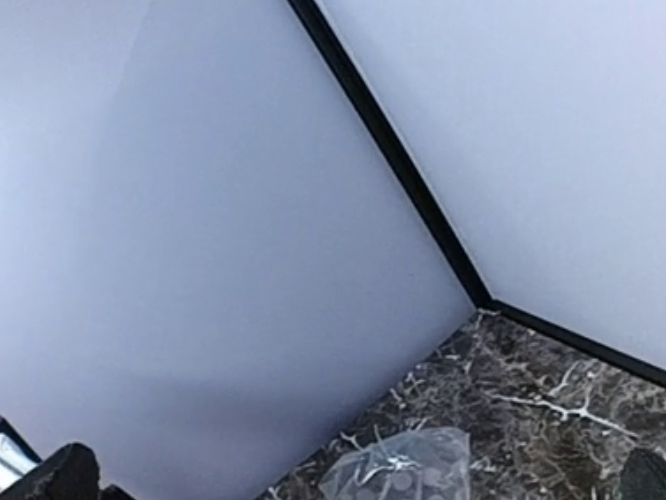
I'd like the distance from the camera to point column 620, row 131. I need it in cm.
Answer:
about 55.1 cm
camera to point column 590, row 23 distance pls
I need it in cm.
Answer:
about 49.2 cm
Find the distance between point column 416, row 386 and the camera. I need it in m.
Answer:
about 1.039 m
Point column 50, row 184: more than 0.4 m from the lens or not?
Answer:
yes
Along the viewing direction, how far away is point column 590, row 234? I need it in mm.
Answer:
about 715 mm
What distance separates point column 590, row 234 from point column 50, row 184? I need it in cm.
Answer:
about 76.6 cm
